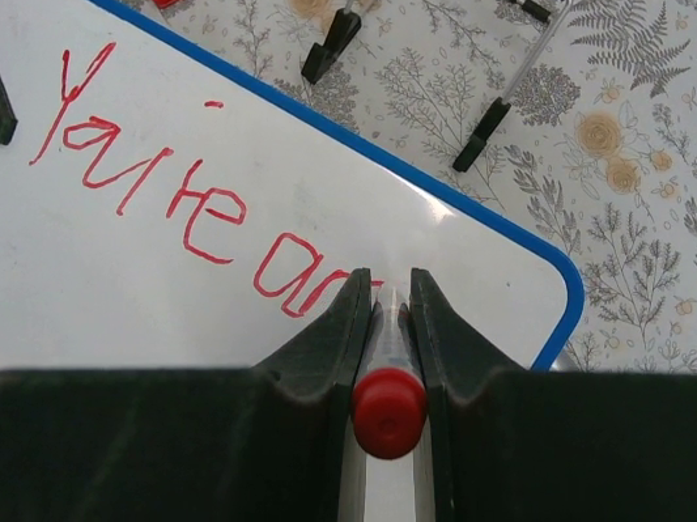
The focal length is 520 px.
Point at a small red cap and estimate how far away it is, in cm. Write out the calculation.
Pixel: (390, 398)
Edge pixels: (389, 368), (389, 458)
Apparent size = 458 - 368 = 90 px
Real size ≈ 1.2 cm
Distance from the camera = focal length × real size / apparent size = 520 × 1.2 / 90 = 6.9 cm
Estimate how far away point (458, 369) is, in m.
0.08
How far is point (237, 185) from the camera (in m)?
0.21
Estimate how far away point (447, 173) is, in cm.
44.0
